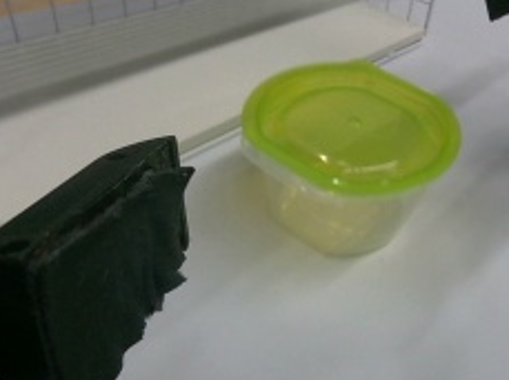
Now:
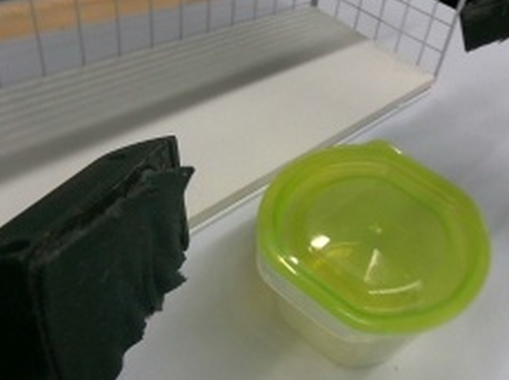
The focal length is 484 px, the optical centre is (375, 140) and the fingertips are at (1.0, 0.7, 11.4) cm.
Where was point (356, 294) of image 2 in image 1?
[338, 170]
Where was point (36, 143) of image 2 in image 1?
[51, 83]
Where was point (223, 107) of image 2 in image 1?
[223, 54]
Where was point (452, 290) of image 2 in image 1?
[425, 164]
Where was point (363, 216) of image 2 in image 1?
[344, 116]
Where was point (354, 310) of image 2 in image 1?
[335, 180]
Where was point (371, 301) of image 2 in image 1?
[352, 176]
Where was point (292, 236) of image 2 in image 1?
[276, 130]
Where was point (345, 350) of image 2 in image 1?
[331, 234]
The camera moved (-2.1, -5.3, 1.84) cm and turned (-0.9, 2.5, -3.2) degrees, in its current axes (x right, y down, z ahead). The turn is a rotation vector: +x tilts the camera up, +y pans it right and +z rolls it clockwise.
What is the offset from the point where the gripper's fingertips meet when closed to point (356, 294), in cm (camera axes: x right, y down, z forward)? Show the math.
Same point in image 1: (338, 170)
Lens distortion: small
Corrected for the turn = (338, 170) rotated by (0.9, -2.5, 3.2) degrees = (315, 160)
Shift in y = 160 − 294 = -134 px
Pixels from centre = 160 − 140 = 20 px
Depth = (focal length × move down − pixels from centre × move ahead) ÷ shift = (484 × (-5.3) − 20 × 1.84) ÷ (-134) = (-2565.2 − 36.8) ÷ (-134) = -2602 ÷ (-134) = 19.4 cm
Right of the camera = (x − centre x) × depth ÷ focal length = (356 − 375) × 19.4 ÷ 484 = -0.8 cm
Down from the camera = (y − centre y) × depth ÷ focal length = (294 − 140) × 19.4 ÷ 484 = 6.2 cm
From the fingertips = (right, down, depth) − fingertips = (-0.8, 6.2, 19.4) − (1.0, 0.7, 11.4) = (-1.8, 5.5, 8.0) cm
Between the fingers? no
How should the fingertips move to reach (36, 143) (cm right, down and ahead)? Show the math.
Same point in image 1: (51, 83)
Lens distortion: small
Corrected for the turn = (51, 83) rotated by (0.9, -2.5, 3.2) degrees = (23, 54)
Shift in y = 54 − 143 = -89 px
Pixels from centre = 54 − 140 = -86 px
Depth = (focal length × move down − pixels from centre × move ahead) ÷ shift = (484 × (-5.3) − (-86) × 1.84) ÷ (-89) = (-2565.2 − (-158.24)) ÷ (-89) = -2406.96 ÷ (-89) = 27.0 cm
Right of the camera ≈ -19.1 cm
Down from the camera ≈ 0.2 cm
From the fingertips = (right, down, depth) − fingertips = (-19.1, 0.2, 27.0) − (1.0, 0.7, 11.4) = (-20.1, -0.5, 15.6) cm
Between the fingers? no
